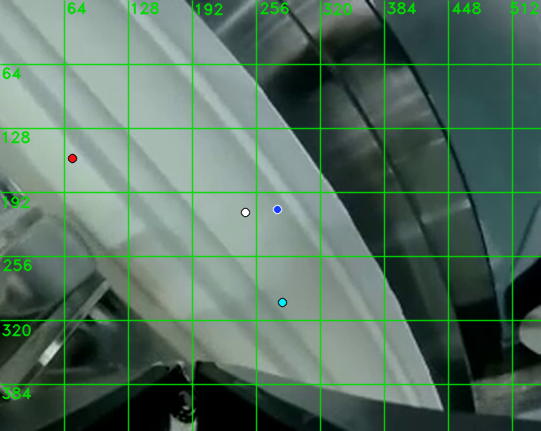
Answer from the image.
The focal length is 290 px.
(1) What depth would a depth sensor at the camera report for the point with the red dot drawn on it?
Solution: Estimated at 10.7 centimetres.
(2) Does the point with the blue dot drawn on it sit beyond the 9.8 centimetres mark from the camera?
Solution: yes
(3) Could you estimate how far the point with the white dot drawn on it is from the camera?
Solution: Estimated at 17.2 centimetres.
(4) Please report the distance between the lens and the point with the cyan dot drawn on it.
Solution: Looks like 17.8 centimetres.
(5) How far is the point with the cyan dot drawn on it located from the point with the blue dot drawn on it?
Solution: roughly 6.0 centimetres
